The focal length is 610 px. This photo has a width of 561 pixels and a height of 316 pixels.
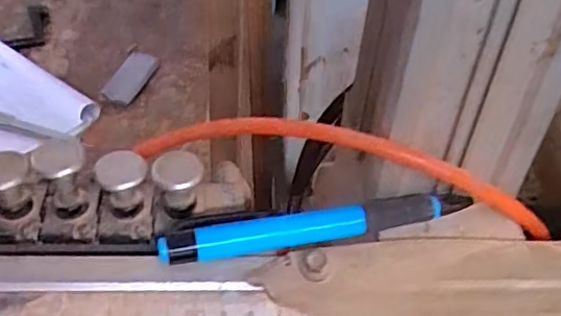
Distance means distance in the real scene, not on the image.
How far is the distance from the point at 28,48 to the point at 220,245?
42.07 inches

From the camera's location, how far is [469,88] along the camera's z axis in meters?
0.227

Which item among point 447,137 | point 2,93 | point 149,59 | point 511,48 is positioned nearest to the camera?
point 511,48

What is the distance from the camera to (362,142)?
8.83 inches

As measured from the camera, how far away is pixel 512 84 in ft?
0.743

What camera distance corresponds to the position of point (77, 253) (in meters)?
0.230

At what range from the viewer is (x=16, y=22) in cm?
119.9

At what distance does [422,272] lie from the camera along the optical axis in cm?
23.3

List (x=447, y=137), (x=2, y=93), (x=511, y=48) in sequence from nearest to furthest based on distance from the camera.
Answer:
1. (x=511, y=48)
2. (x=447, y=137)
3. (x=2, y=93)

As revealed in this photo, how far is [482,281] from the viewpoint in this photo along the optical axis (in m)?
0.232

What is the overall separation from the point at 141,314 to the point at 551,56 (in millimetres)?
171

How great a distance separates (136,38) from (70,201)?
55.46 inches

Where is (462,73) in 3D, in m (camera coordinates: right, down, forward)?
(0.066, -0.031, 0.223)

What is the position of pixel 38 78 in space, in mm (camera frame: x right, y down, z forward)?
(-411, -134, 1041)

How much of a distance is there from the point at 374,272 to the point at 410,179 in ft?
0.151

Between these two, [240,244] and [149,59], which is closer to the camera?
[240,244]

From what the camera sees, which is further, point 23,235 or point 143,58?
point 143,58

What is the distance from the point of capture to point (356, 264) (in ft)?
0.758

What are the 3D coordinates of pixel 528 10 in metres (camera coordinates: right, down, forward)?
(0.083, -0.049, 0.206)

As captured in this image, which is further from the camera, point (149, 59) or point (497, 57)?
point (149, 59)

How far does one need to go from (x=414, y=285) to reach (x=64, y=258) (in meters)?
0.130

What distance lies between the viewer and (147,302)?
0.220m

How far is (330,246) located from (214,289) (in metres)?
0.047
